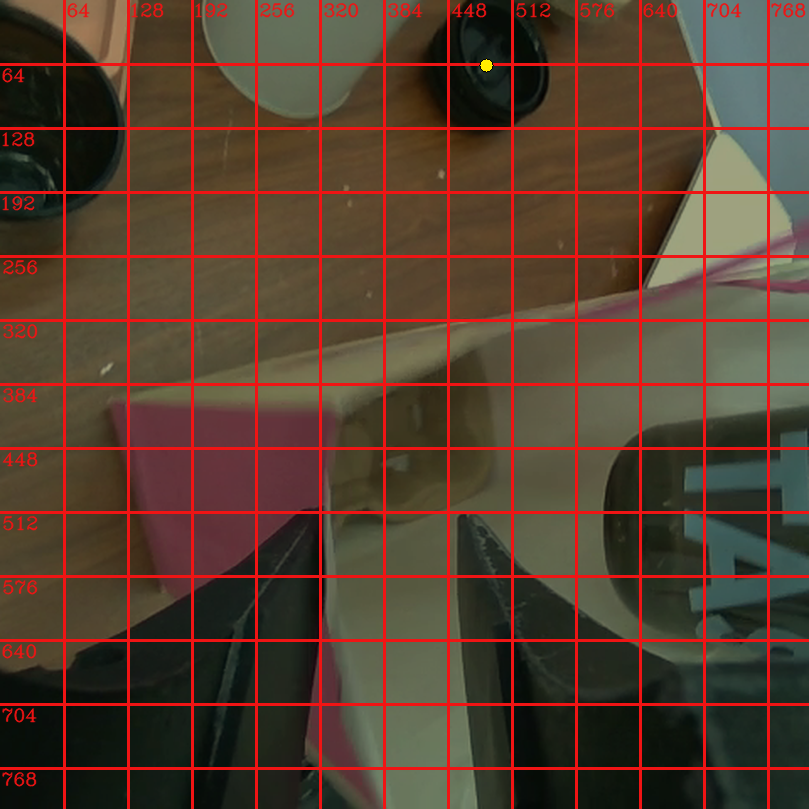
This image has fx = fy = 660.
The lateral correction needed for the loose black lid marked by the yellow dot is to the right.
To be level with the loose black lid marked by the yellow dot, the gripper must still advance 17 inches.
